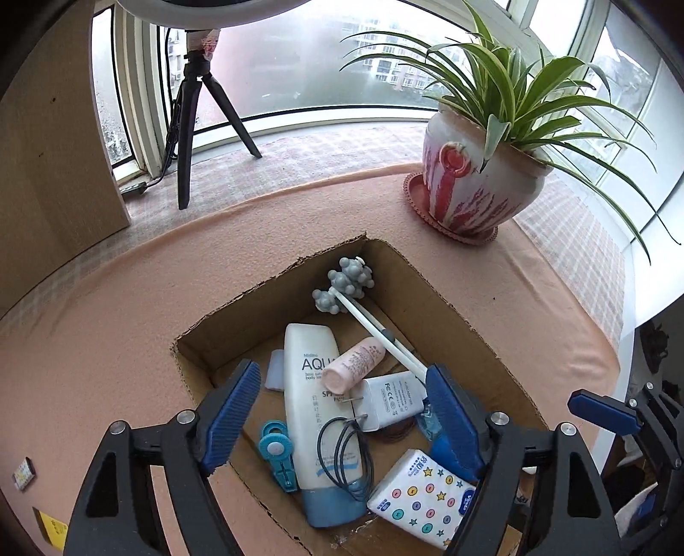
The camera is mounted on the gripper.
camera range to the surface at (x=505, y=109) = 0.17 m
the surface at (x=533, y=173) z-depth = 0.20 m
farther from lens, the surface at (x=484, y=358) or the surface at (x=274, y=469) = The surface at (x=484, y=358)
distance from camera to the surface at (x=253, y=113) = 0.39 m
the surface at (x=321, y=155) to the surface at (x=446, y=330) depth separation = 0.19 m
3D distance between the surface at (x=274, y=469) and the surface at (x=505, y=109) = 0.35 m
